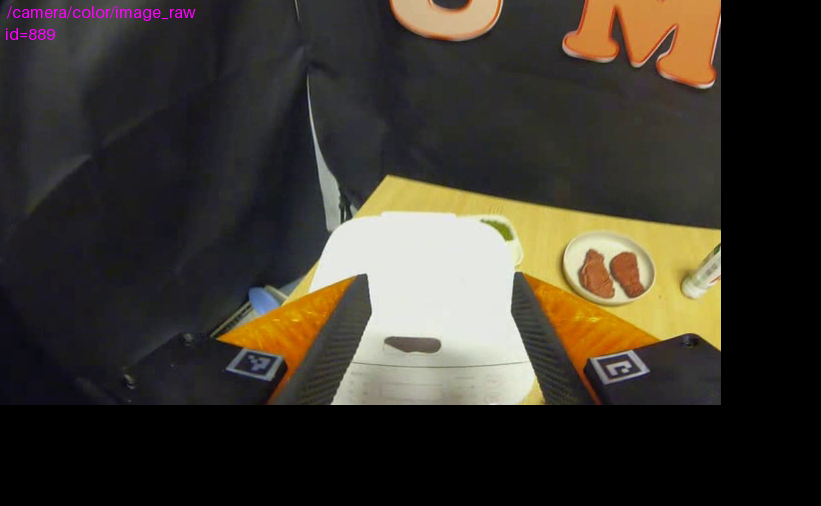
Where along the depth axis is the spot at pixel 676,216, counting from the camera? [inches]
20.3 inches

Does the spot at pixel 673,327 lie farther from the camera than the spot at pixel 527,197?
No

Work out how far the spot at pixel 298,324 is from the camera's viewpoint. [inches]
4.4 inches

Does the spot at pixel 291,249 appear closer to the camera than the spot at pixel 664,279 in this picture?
No

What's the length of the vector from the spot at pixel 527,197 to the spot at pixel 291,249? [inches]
34.7 inches

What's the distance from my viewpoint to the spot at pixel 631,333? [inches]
2.8 inches

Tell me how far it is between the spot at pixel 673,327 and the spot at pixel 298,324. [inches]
24.8 inches

